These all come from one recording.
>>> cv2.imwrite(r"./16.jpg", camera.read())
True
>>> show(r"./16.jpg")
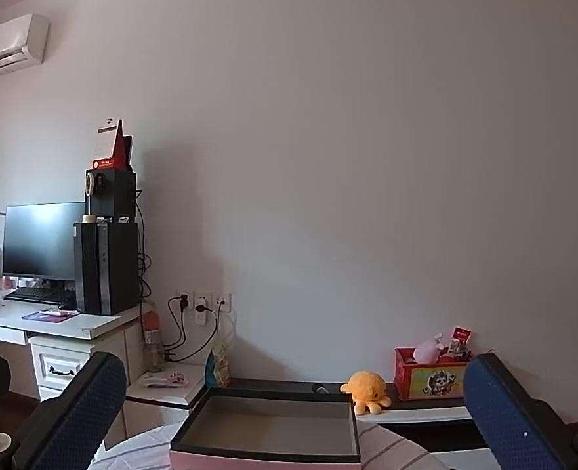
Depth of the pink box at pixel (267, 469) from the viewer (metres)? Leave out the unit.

0.51

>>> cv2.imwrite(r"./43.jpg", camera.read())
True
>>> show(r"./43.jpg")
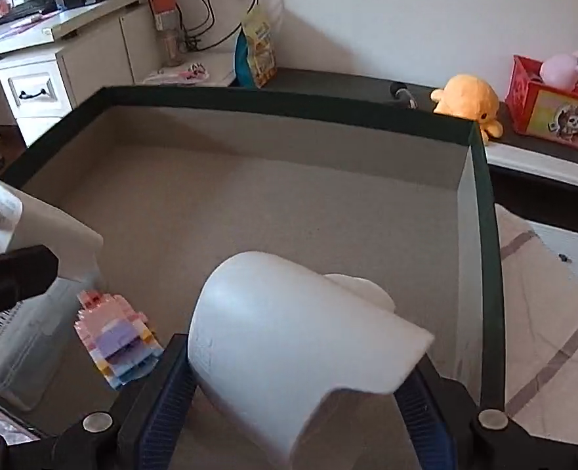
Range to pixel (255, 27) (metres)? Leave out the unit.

1.06

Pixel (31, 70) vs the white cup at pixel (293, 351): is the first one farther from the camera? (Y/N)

Y

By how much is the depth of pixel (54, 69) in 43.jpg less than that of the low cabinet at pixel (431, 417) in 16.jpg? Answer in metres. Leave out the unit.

0.49

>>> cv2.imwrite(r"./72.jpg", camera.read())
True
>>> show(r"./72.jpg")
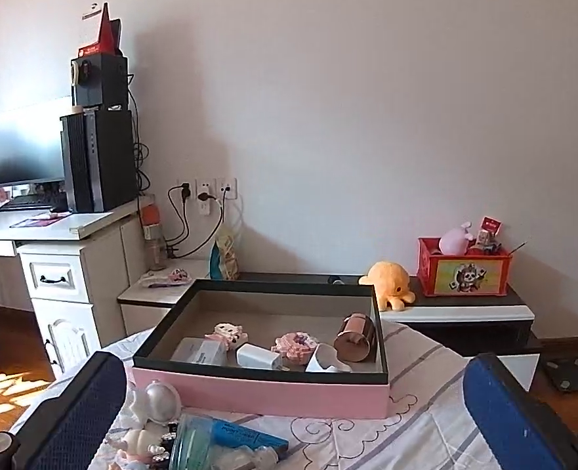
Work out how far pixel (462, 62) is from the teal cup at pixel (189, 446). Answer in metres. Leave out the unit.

1.56

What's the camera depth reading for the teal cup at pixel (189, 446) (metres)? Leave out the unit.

0.31

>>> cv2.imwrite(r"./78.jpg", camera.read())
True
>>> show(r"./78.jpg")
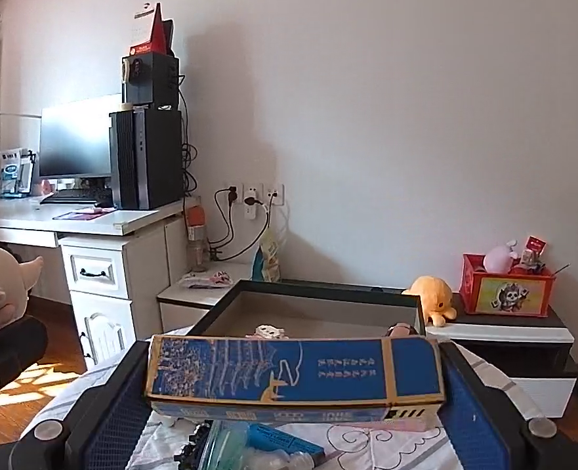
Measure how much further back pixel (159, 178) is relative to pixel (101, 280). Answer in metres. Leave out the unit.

0.19

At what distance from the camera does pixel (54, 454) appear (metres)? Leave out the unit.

0.06

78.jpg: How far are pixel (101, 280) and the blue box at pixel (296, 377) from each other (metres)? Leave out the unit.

1.34

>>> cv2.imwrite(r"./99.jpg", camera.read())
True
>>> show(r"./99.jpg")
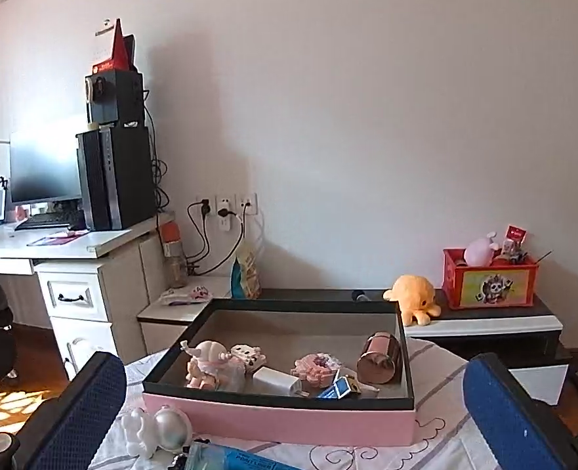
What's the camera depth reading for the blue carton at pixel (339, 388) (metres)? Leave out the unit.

0.36

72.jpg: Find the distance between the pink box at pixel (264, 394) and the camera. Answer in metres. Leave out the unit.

0.40

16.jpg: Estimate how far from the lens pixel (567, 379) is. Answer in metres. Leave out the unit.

1.60

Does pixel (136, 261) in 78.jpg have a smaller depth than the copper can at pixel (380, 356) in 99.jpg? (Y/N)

N

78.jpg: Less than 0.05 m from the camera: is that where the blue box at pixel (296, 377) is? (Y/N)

N

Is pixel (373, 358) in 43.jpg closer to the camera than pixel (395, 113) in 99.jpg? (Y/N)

Y

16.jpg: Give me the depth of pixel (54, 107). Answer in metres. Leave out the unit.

1.87

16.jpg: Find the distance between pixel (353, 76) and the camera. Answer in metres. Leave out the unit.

1.73

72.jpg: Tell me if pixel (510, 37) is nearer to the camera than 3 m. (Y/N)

Y

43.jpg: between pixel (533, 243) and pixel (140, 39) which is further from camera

pixel (140, 39)

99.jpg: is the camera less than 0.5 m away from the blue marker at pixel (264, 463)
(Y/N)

Y

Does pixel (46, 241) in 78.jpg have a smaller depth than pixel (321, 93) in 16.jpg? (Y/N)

Y

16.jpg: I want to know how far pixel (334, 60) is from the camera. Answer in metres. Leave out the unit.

1.74

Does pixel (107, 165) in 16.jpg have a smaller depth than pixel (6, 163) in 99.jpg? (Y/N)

Y

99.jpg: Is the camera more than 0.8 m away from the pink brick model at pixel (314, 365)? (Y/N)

N

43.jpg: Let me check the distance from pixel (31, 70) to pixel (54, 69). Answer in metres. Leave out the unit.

0.10

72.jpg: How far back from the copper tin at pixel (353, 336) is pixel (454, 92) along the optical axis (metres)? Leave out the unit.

0.92

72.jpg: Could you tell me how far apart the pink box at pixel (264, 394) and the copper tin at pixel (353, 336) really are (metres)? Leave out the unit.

0.15

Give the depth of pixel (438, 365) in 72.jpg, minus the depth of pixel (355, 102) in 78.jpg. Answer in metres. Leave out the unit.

-1.00

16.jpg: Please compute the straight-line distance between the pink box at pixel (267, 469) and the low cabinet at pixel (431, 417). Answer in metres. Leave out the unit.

1.04

